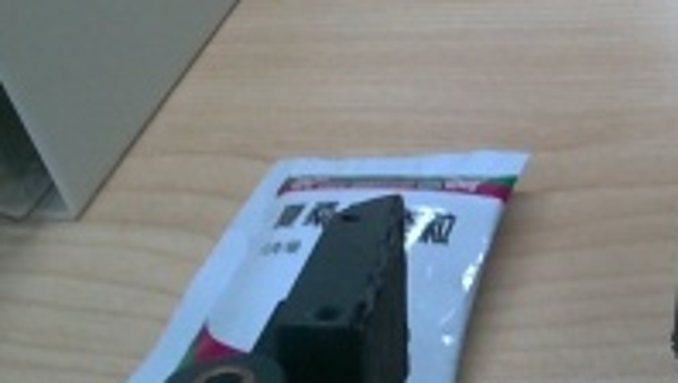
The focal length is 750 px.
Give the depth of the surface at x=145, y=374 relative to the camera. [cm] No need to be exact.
16
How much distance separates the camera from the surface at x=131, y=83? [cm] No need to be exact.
22
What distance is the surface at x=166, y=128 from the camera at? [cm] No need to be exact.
23
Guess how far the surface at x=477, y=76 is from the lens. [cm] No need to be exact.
20
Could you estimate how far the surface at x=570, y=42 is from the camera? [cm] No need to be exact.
20
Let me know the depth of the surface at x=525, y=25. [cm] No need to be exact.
21
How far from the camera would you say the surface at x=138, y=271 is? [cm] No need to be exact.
19
